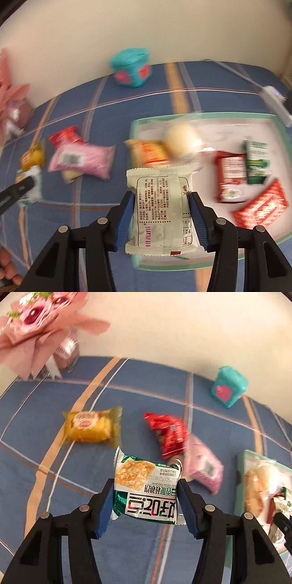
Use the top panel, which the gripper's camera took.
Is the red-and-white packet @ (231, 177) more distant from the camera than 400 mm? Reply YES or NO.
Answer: NO
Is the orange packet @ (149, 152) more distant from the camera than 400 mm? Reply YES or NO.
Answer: NO
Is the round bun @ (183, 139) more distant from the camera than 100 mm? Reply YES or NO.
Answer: YES
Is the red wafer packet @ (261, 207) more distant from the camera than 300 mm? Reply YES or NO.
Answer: NO
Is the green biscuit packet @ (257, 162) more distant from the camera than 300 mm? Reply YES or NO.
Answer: NO
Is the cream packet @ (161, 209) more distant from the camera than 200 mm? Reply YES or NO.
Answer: NO
